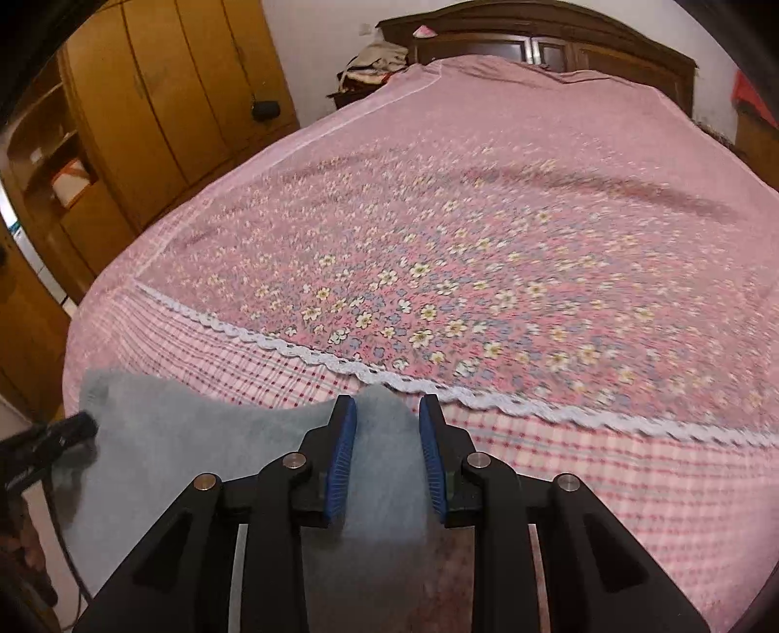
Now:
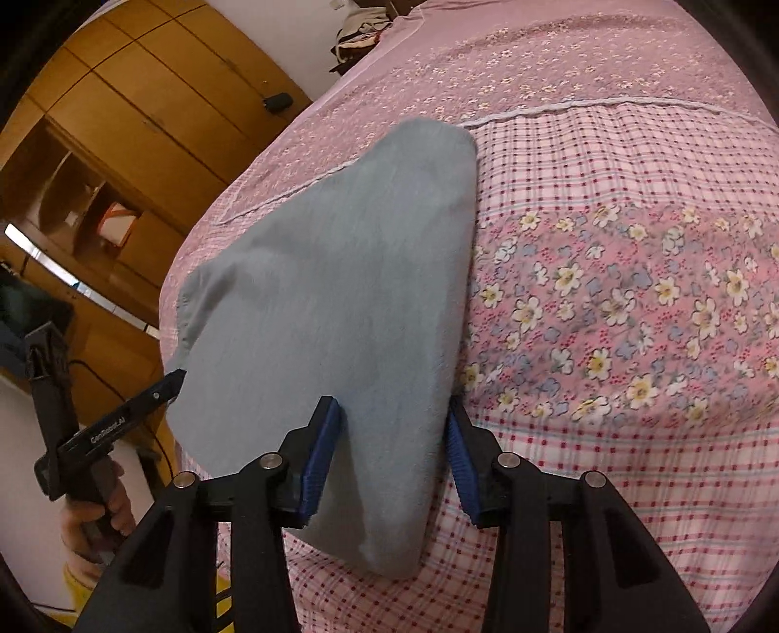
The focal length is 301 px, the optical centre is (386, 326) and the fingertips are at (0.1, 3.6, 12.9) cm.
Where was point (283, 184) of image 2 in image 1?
[206, 292]
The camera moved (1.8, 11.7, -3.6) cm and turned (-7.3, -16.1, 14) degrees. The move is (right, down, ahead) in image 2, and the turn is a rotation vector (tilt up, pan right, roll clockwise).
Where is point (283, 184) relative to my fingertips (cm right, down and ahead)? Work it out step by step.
In image 1: (206, 292)
Lens distortion: too large to triangulate
Depth by eye ≈ 26.2 cm
Right of the camera ≈ -10.2 cm
Down from the camera ≈ -14.0 cm
From the fingertips = (right, down, depth) - fingertips = (-10.2, -14.0, 26.2) - (0.1, 3.6, 12.9) = (-10.3, -17.6, 13.3) cm
Between the fingers? no
